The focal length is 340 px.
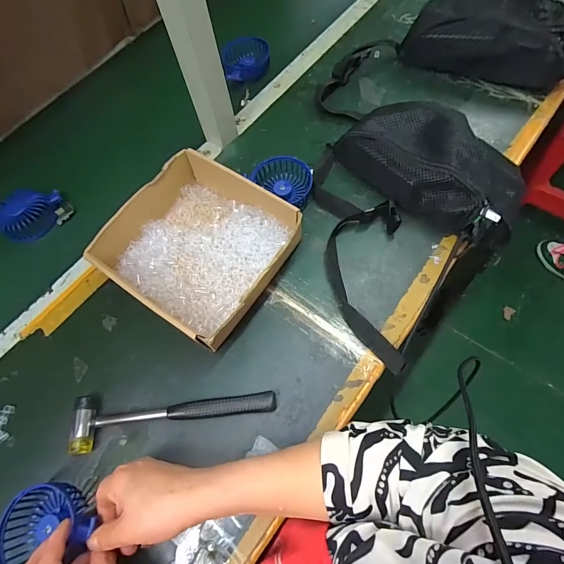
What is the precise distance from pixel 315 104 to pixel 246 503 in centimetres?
58.8

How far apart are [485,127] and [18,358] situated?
75.5 cm

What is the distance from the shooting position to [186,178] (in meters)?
0.513

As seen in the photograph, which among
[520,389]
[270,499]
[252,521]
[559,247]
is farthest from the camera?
[559,247]

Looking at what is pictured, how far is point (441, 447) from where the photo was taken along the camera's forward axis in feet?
0.891

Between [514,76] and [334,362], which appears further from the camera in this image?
[514,76]

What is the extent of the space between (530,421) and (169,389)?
1043 mm

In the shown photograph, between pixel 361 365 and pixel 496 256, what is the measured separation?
99.0 centimetres

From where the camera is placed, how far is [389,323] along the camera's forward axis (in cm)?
43.5

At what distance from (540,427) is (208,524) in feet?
3.327

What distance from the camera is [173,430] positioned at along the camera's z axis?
15.71 inches

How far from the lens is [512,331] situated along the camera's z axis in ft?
3.510

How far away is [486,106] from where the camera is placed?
56.4 cm

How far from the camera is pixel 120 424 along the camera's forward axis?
0.399 metres

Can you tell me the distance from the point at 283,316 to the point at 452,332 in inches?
33.52

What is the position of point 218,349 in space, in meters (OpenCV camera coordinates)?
(-0.082, 0.088, 0.435)

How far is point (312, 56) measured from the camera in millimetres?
648

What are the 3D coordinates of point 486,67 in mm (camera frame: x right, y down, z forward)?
(334, -348, 573)

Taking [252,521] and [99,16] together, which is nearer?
[252,521]

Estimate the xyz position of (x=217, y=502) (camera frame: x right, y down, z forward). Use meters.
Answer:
(-0.057, 0.195, 0.291)

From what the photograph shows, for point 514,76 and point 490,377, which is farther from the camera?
point 490,377

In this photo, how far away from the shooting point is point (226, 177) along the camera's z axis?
48.0 cm

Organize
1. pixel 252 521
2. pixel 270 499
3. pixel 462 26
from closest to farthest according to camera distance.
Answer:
pixel 270 499 → pixel 252 521 → pixel 462 26
